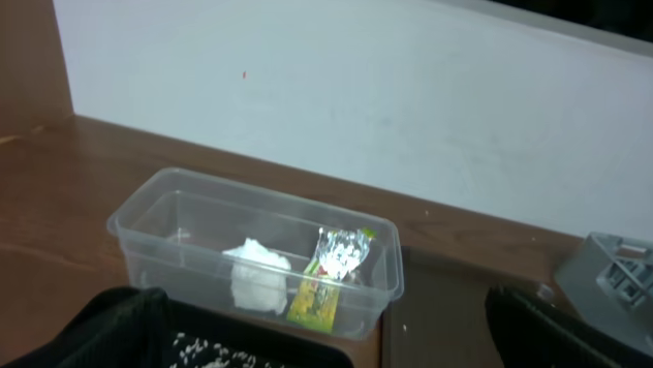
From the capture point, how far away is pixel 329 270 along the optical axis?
0.422 m

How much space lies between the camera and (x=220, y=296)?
377 millimetres

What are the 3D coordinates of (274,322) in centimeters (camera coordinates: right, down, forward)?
(-6.1, 16.2, 39.3)

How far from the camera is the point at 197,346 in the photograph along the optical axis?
0.349m

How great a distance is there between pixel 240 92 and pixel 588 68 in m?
0.611

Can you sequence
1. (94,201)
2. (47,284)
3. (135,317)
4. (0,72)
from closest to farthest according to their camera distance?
(135,317)
(47,284)
(94,201)
(0,72)

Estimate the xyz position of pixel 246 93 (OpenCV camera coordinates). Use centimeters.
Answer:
(-15.1, -17.1, 63.6)

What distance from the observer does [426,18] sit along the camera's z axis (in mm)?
542

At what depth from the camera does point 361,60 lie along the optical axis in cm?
58.4

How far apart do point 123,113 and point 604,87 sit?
0.904 metres

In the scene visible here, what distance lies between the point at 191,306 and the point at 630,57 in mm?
748

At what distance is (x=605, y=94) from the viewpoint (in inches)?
22.58

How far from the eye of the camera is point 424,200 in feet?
2.320

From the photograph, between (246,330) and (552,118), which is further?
(552,118)

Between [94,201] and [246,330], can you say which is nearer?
[246,330]

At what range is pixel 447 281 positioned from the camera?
1.684 feet

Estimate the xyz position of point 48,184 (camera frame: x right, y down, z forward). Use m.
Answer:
(-0.422, 0.001, 0.507)

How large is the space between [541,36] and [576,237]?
442 mm

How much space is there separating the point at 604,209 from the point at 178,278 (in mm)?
806

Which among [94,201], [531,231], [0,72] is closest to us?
[94,201]

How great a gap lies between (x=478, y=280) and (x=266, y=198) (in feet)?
1.180

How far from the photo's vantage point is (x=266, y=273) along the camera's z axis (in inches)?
13.48
